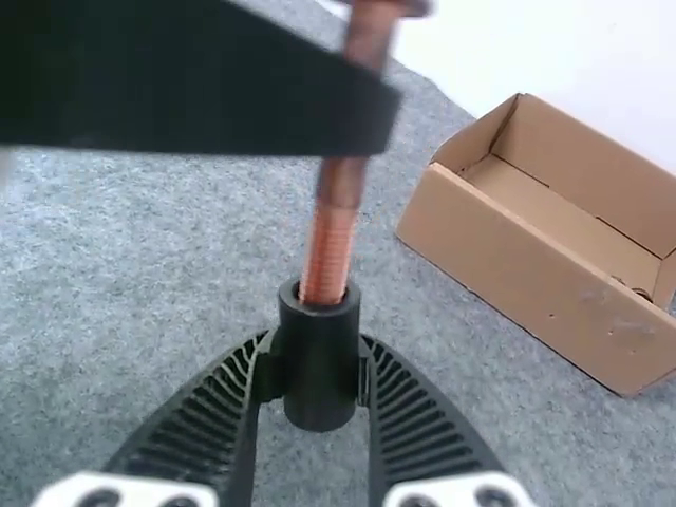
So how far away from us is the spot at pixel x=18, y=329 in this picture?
Maybe 23.1 cm.
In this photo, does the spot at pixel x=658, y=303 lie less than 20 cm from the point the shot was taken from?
nope
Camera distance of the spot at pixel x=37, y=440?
Somewhere near 20.3 cm.
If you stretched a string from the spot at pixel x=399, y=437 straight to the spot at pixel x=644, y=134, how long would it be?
Close to 44.8 cm.
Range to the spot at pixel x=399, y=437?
Close to 8.7 cm.
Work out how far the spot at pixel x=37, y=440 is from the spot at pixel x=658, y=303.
About 40.8 cm.
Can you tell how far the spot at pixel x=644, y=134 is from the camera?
It's roughly 42.7 cm from the lens.
